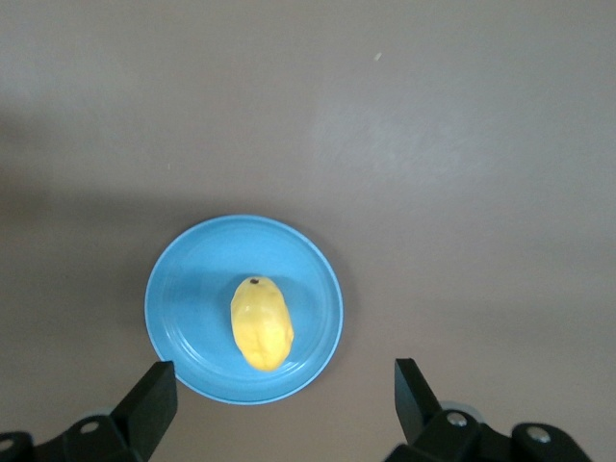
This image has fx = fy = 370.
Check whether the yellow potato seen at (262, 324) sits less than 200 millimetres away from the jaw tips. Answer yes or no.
Yes.
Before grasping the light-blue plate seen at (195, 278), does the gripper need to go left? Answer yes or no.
Yes.
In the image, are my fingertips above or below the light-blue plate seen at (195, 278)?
Below.
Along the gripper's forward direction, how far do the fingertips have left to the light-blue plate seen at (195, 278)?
Around 8.4 inches.
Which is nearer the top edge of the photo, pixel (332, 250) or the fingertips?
Pixel (332, 250).
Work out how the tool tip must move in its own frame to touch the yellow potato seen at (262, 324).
Left: 1.2 inches / down: 1.5 inches / forward: 6.2 inches.
